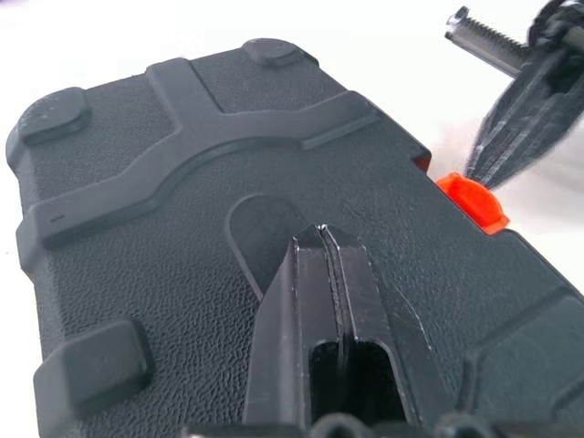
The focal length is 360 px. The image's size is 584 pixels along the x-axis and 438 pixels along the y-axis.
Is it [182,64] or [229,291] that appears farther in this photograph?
[182,64]

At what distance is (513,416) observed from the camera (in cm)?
9.3

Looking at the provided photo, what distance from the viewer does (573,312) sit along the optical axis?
0.370 ft

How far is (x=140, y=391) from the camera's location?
9.6 centimetres

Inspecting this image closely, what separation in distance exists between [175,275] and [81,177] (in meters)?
0.064

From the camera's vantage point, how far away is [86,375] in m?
0.098

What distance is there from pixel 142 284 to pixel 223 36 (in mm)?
239

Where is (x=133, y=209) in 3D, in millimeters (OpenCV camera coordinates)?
(-55, -4, 124)

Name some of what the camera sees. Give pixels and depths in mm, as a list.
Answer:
- latch [472, 203]: 130 mm

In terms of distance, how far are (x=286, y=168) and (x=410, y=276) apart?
0.195ft

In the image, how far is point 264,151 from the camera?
146mm

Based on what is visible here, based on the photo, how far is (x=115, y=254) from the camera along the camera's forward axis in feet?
0.383

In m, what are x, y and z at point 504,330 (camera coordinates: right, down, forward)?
(0.062, 0.032, 0.103)

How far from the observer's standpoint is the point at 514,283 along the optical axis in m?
0.113

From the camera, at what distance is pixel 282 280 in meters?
0.070

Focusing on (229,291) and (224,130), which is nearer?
(229,291)

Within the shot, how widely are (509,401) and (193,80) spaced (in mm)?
179
